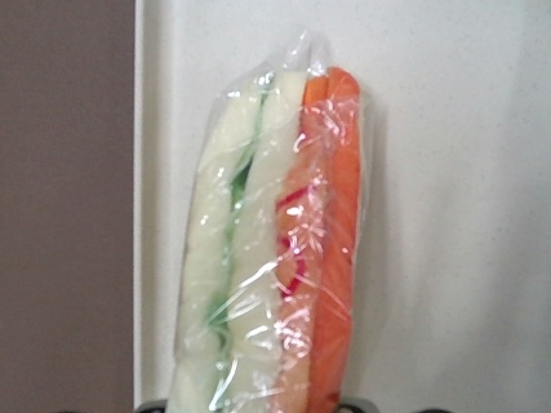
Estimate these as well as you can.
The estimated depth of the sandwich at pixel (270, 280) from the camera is 10 cm.
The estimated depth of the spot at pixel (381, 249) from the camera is 19 cm.
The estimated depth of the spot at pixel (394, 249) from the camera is 19 cm.
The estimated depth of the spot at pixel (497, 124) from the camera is 17 cm.
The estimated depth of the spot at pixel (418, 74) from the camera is 17 cm.
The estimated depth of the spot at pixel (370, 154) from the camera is 18 cm.
